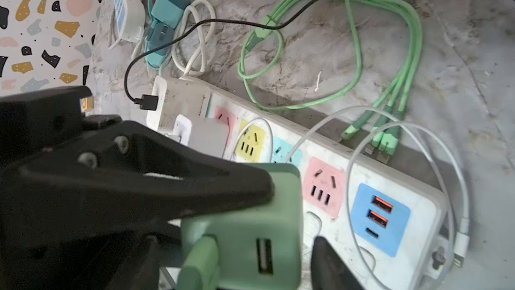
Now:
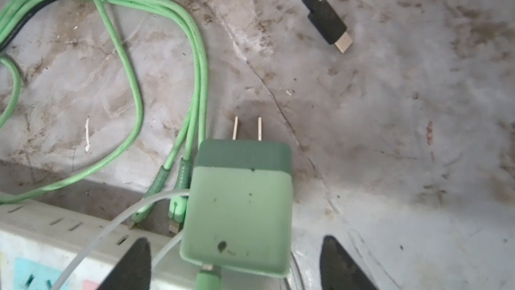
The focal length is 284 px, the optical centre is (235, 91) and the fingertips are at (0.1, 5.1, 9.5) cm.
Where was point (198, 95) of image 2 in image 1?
[408, 66]
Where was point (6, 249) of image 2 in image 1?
[270, 129]
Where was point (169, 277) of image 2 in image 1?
[367, 167]
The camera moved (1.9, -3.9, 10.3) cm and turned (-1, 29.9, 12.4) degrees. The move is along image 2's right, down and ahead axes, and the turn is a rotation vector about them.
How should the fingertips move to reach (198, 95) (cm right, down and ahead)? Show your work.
Same point in image 1: (408, 66)
Lens distortion: small
Corrected for the turn = (408, 66) rotated by (1, -29.9, -12.4) degrees = (235, 48)
Shift in y = 48 - 95 = -47 px
Pixels from centre = 48 - 91 = -43 px
Depth = (focal length × move down - pixels from centre × move ahead) / shift = (284 × (-3.9) - (-43) × 10.3) / (-47) = (-1107.6 - (-442.9)) / (-47) = -664.7 / (-47) = 14.1 cm
Right of the camera = (x - centre x) × depth / focal length = (198 - 235) × 14.1 / 284 = -1.8 cm
Down from the camera = (y - centre y) × depth / focal length = (95 - 91) × 14.1 / 284 = 0.2 cm
From the fingertips = (right, down, depth) - fingertips = (-1.8, 0.2, 14.1) - (0.1, 5.1, 9.5) = (-1.9, -4.9, 4.6) cm
Would the fingertips close on that exact spot? no
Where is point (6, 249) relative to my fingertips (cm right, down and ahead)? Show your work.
Same point in image 1: (270, 129)
Lens distortion: small
Corrected for the turn = (270, 129) rotated by (1, -29.9, -12.4) degrees = (124, 134)
Shift in x = 124 - 6 = 118 px
Pixels from centre = 124 - 235 = -111 px
Depth = (focal length × move right - pixels from centre × move ahead) / shift = (284 × 1.9 - (-111) × 10.3) / 118 = (539.6 - (-1143.3)) / 118 = 1682.9 / 118 = 14.3 cm
Right of the camera ≈ -11.6 cm
Down from the camera ≈ 7.5 cm
From the fingertips = (right, down, depth) - fingertips = (-11.6, 7.5, 14.3) - (0.1, 5.1, 9.5) = (-11.7, 2.4, 4.8) cm
Would the fingertips close on that exact spot? no
